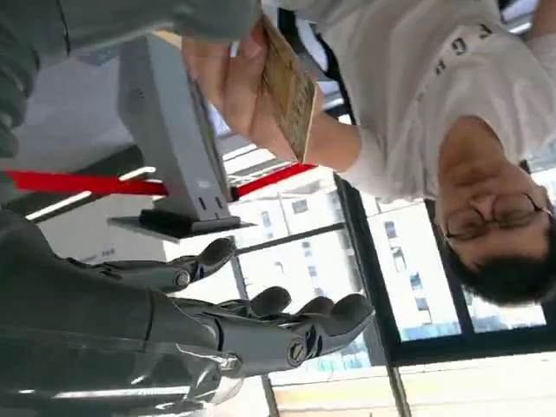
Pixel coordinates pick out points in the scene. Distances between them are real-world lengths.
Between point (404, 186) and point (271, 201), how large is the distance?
3.248 metres

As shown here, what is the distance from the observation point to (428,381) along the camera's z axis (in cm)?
336.1

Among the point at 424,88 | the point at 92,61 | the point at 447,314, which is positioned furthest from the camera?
the point at 447,314

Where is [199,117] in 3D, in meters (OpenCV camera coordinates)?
(-0.314, -0.363, 1.499)

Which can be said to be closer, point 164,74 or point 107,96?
point 164,74

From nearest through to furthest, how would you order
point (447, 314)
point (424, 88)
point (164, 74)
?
point (424, 88) < point (164, 74) < point (447, 314)

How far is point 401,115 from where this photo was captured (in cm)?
77.5

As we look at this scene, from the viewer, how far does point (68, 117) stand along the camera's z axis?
241.0 cm

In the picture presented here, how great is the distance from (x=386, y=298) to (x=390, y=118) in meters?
2.935

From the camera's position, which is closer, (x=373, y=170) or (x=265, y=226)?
(x=373, y=170)

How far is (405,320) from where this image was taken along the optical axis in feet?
11.054

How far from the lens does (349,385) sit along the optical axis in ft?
12.059

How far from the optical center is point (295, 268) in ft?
12.764

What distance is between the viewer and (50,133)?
2.568m

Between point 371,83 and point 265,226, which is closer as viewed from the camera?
point 371,83

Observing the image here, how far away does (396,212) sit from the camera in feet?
11.248

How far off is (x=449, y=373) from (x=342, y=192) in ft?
6.070

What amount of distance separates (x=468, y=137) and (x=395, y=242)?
2.837 metres

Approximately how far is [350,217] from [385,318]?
96.8 centimetres

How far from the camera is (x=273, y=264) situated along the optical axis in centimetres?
400.3

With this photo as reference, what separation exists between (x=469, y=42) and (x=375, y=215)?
9.411ft

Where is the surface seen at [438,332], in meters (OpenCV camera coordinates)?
(1.378, 1.066, 3.236)

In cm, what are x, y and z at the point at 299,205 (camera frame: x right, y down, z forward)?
(21.7, -3.1, 388.6)
